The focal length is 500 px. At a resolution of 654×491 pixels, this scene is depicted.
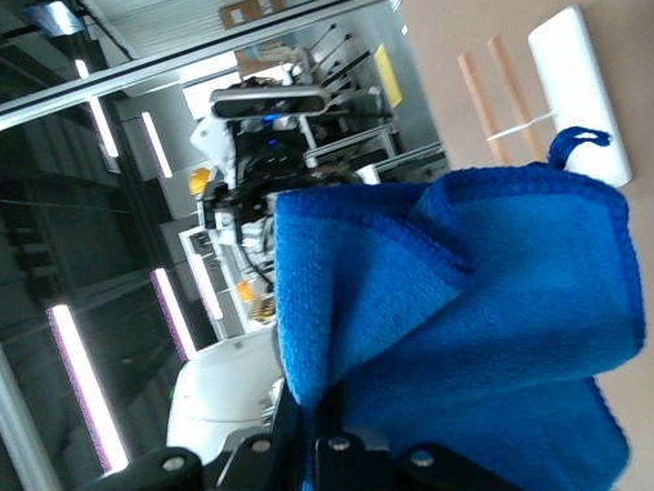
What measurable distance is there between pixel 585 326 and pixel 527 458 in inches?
1.82

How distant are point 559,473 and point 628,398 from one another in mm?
828

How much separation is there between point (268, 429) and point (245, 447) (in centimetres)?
1.0

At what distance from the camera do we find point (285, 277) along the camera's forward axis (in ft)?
0.479

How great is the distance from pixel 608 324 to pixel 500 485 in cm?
8.8

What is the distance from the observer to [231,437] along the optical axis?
128mm

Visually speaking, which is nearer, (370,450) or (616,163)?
(370,450)

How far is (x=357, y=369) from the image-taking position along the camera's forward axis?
155 mm

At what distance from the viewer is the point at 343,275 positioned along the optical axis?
14.9 cm

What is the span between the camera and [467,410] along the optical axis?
0.522 ft

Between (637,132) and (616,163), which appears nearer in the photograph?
(637,132)

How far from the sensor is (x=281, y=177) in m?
0.419

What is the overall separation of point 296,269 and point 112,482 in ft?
0.222

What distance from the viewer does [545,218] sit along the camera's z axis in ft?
0.531

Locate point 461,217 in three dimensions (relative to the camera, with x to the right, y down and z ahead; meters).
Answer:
(0.044, -0.009, 0.159)

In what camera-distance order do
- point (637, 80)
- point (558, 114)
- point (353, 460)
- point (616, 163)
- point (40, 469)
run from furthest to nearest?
point (40, 469)
point (558, 114)
point (616, 163)
point (637, 80)
point (353, 460)

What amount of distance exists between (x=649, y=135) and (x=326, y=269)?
598mm

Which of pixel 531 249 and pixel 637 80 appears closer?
pixel 531 249

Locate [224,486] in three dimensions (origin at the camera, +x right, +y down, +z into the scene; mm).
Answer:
(-20, 48, 102)

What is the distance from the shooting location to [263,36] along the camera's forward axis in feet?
3.772

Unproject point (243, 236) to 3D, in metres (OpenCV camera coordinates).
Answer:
(-0.070, -0.008, 0.425)

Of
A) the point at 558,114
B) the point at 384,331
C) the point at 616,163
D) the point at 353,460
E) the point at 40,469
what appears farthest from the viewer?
the point at 40,469

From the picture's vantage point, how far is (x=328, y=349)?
5.75 inches
